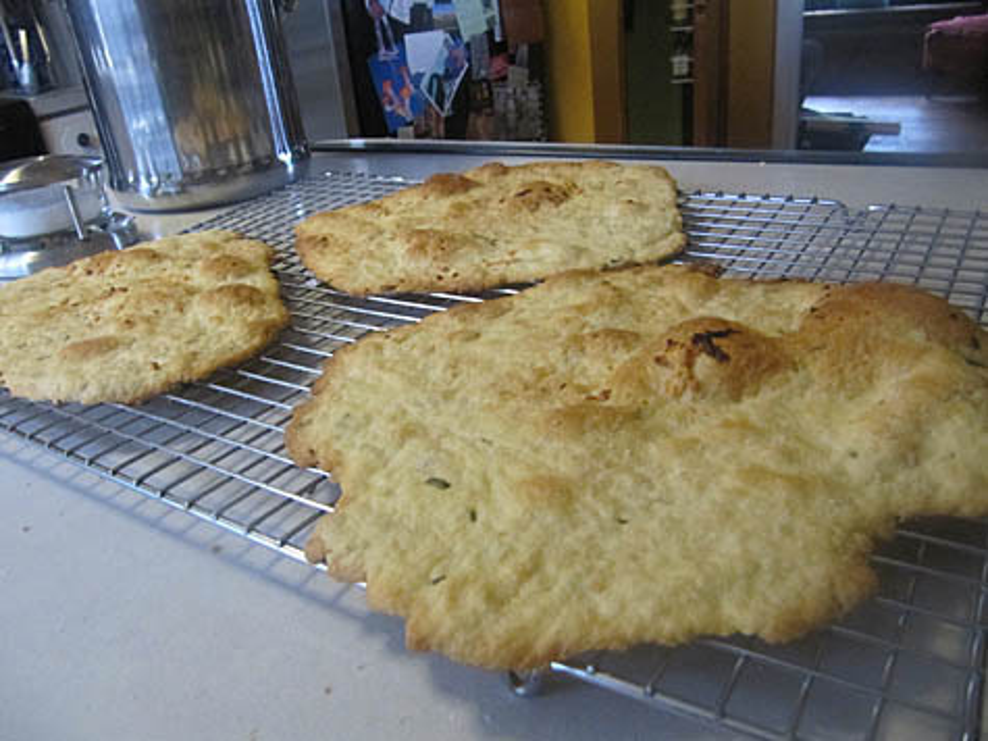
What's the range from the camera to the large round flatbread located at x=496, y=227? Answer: 70.8 cm
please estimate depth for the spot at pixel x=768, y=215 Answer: 68.9 cm
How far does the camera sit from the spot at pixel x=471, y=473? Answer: 49.0 cm
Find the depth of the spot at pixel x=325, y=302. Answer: 66.6 cm
